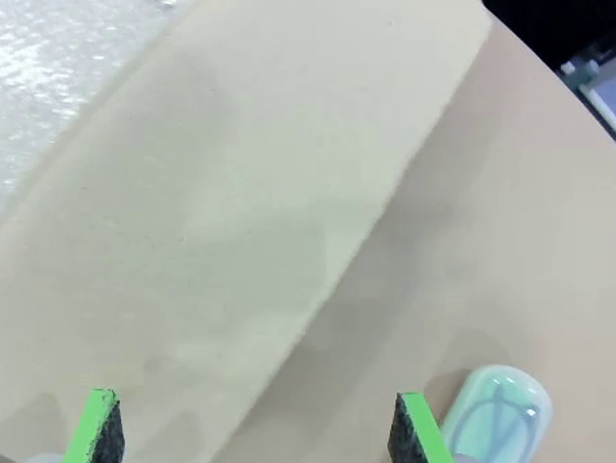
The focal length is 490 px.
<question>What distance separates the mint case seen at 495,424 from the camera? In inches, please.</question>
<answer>10.0in.</answer>
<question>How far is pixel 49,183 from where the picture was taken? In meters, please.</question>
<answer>0.136m.</answer>
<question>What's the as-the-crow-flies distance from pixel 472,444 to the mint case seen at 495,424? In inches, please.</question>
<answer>0.8in.</answer>
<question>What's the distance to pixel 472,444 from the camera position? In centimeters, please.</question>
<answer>24.8cm.</answer>
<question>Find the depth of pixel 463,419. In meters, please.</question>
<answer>0.251m.</answer>
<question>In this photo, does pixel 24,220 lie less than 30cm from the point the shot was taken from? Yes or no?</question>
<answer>Yes.</answer>
